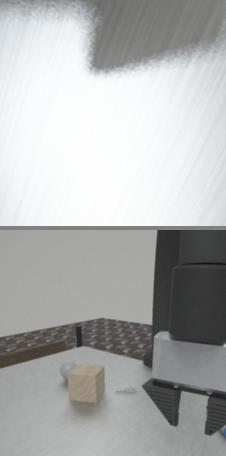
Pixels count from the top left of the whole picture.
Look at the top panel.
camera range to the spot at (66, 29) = 15.0 centimetres.
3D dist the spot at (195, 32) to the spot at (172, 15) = 0.8 centimetres.
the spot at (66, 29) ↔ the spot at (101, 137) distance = 3.6 centimetres.
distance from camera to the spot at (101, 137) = 16.5 centimetres.
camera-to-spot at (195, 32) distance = 15.4 centimetres.
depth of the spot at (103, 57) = 15.5 centimetres.
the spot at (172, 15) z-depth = 15.2 centimetres.
